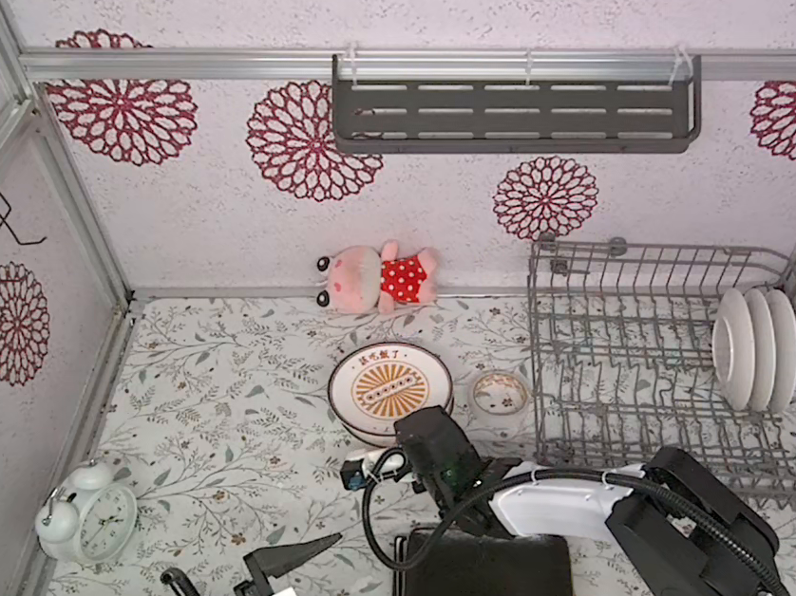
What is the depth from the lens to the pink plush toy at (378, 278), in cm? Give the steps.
Opposite edges: (319, 278), (437, 278)
True size ~ 19.7 cm
Size in the image = 437 - 319 = 118 px
Focal length ~ 710 px
Depth = focal length * true size / size in the image = 710 * 19.7 / 118 = 118.5 cm
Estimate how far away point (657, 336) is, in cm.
116.9
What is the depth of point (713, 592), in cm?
53.0
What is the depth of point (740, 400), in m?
0.992
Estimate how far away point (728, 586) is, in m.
0.534
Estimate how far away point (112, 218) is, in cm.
115.2
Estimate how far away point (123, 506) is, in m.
0.923
